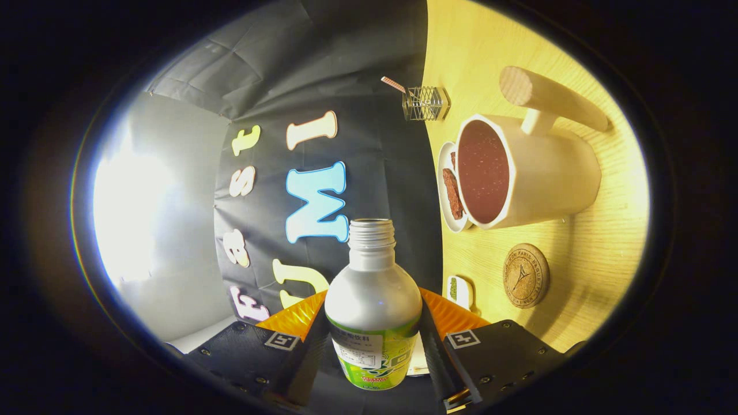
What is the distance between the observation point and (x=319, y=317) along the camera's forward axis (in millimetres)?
99

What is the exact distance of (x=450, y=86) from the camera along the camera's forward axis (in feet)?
0.95

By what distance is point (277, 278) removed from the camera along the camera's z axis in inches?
28.54

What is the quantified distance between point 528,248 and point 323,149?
0.77 metres

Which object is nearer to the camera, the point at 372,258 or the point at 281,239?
the point at 372,258

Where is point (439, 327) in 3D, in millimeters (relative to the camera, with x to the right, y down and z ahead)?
(35, 70, 81)

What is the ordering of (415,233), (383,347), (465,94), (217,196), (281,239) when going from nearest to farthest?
(383,347) < (465,94) < (415,233) < (281,239) < (217,196)

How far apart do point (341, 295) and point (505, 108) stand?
0.28m

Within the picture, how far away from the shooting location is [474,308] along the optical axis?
25.8 cm

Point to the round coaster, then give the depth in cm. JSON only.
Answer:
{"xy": [524, 275], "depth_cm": 13.7}

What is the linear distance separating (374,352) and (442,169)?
40.8 cm

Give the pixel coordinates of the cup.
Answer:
[527,173]

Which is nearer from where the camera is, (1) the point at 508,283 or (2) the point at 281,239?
(1) the point at 508,283

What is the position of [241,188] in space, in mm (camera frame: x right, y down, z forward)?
(-706, -159, 818)

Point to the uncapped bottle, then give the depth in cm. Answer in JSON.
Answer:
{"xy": [372, 305], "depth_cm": 9.1}

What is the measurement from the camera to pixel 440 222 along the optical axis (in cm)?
60.2

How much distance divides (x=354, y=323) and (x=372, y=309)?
0.01 meters

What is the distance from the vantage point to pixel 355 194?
0.67 metres

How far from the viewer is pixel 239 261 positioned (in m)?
0.80

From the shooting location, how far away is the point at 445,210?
37.5 centimetres
